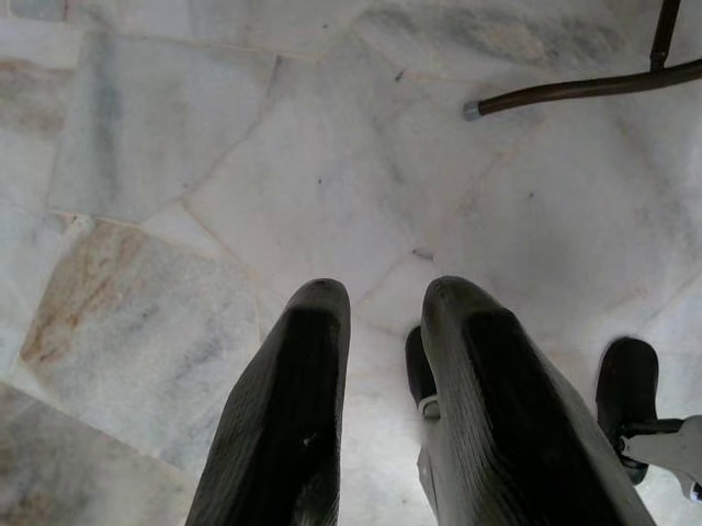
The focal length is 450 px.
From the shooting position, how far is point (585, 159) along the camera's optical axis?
64.1 cm

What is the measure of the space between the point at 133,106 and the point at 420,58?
1.529 feet

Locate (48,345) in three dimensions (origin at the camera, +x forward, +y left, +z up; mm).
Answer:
(718, 495, -132)

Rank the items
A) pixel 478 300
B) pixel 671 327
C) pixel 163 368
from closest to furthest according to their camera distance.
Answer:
1. pixel 478 300
2. pixel 671 327
3. pixel 163 368

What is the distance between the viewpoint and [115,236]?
71.2 cm

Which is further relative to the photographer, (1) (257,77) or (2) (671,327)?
(1) (257,77)

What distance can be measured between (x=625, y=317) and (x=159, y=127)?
2.480 feet

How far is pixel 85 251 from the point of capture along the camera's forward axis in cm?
71.8

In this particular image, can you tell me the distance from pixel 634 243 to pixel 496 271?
0.20 m

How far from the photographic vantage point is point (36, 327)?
2.371 ft

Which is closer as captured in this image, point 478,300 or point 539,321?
point 478,300

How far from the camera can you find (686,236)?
621mm

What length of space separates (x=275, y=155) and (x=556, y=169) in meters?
0.42

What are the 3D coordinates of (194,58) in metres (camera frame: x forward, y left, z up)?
(0.711, 0.257, 0.330)

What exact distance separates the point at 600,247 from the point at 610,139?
0.16 m

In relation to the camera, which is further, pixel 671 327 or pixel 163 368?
pixel 163 368

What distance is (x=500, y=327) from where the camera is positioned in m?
0.07

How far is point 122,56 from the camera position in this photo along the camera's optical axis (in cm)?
73.1

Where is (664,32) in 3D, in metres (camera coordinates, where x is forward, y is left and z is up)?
(0.509, -0.355, 0.267)

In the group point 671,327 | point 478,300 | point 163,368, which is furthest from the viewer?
point 163,368

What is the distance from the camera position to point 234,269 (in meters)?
0.68

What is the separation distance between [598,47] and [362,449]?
2.232 feet

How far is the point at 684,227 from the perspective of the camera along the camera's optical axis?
62.3cm
